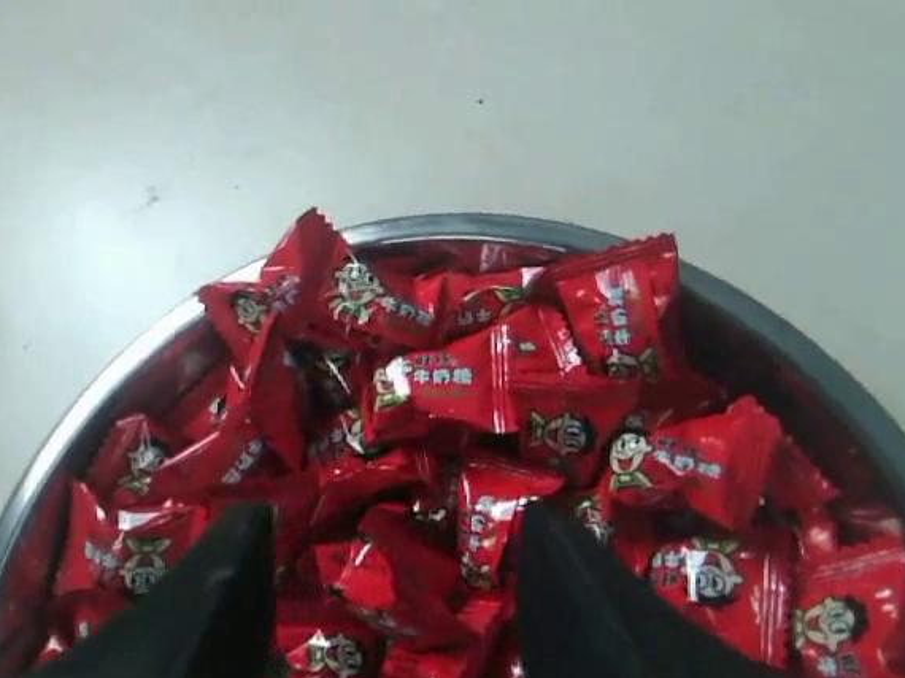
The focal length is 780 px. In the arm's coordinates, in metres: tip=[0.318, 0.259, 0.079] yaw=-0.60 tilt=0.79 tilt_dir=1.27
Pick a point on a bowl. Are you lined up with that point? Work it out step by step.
Bowl: pixel (740, 342)
Going straight down, the gripper lands at: (481, 598)
Offset right in the picture ≈ 0.065 m
Offset up in the picture ≈ 0.055 m
Picture right, in the arm's axes = (cos(yaw), sin(yaw)) = (cos(-0.60), sin(-0.60)) = (0.825, -0.565)
Picture up, in the arm's axes = (-sin(yaw), cos(yaw)) = (0.565, 0.825)
Move = offset right * picture right + offset up * picture up = 0.065 * (0.825, -0.565) + 0.055 * (0.565, 0.825) = (0.085, 0.009) m
Target = tip + move = (0.318, 0.259) + (0.085, 0.009) = (0.403, 0.268) m
Distance to move = sqrt(0.085^2 + 0.009^2) = 0.085 m
Lined up (within 0.02 m)? 0.085 >= 0.02, so no
